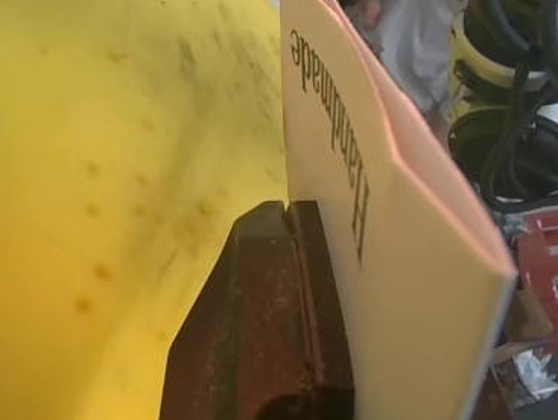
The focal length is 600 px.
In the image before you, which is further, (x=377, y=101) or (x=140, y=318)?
(x=140, y=318)

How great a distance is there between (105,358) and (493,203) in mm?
216

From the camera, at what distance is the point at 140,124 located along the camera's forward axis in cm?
25.2

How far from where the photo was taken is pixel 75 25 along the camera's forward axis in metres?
0.250

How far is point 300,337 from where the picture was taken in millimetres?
62

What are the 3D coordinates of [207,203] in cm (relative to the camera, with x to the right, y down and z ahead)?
(-3.1, -0.2, 26.3)

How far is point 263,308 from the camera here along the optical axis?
0.211 ft

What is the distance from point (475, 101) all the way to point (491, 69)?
2.9 centimetres

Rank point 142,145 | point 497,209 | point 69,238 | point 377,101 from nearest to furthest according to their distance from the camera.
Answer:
point 377,101 < point 69,238 < point 142,145 < point 497,209

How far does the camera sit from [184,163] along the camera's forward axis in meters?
0.264

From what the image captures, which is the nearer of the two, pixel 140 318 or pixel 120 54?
pixel 140 318

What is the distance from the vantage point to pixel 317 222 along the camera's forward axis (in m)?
0.076

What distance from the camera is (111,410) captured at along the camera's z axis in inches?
6.76

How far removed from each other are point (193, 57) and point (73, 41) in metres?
0.087

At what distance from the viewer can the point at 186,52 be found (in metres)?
0.315

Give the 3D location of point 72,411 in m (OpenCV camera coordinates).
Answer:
(-0.055, 0.054, 0.161)

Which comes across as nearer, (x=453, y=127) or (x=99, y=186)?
(x=99, y=186)

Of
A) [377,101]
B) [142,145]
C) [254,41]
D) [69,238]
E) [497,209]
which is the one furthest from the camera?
[254,41]

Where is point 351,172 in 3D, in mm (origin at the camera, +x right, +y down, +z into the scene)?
(8, -4, 65)

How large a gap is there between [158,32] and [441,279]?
279 mm

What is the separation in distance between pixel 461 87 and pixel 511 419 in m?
0.265

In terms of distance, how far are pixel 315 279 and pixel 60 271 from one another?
13.6cm

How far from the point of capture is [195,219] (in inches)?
9.85
